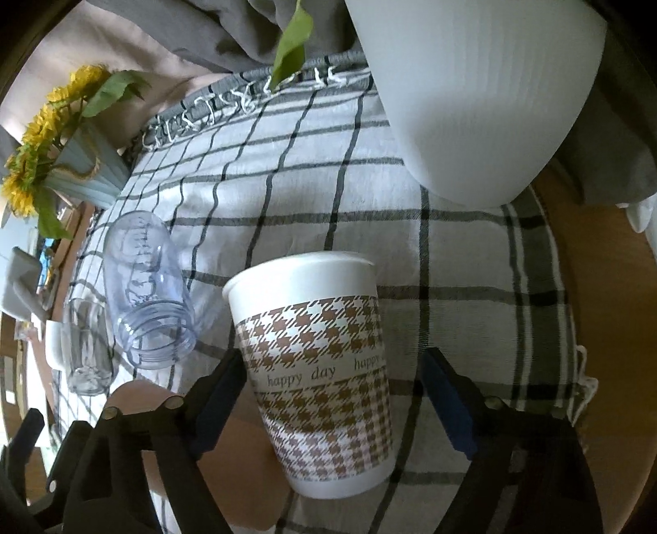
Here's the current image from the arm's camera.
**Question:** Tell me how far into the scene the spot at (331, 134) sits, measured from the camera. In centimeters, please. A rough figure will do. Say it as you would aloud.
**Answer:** Twenty centimetres.

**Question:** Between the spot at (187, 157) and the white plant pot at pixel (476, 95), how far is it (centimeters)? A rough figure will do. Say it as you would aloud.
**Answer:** Thirty-four centimetres.

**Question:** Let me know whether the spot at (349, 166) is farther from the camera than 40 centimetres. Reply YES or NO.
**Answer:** NO.

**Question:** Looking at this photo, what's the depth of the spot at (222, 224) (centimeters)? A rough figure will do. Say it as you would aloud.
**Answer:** Twenty centimetres.

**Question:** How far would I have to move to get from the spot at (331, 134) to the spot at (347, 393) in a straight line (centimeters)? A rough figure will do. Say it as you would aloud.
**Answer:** Twenty-one centimetres.

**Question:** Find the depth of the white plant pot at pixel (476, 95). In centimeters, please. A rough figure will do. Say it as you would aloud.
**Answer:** Seven centimetres.

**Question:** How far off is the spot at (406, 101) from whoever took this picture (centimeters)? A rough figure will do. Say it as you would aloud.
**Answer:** Ten centimetres.

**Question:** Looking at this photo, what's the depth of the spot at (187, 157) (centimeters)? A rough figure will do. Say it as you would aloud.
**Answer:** Twenty-seven centimetres.

